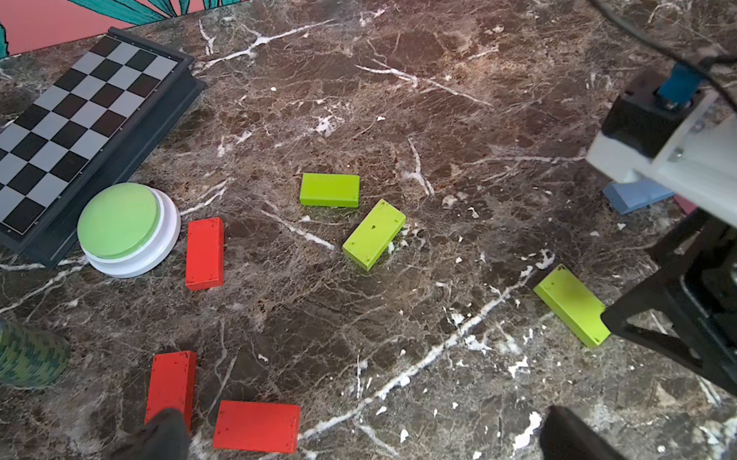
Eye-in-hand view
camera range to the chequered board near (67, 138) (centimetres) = 36.3
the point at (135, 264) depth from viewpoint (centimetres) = 33.0
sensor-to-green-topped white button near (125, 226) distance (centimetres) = 32.6
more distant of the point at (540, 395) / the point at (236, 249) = point at (236, 249)
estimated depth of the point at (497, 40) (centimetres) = 46.6
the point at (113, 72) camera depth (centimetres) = 40.2
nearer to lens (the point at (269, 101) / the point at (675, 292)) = point at (675, 292)
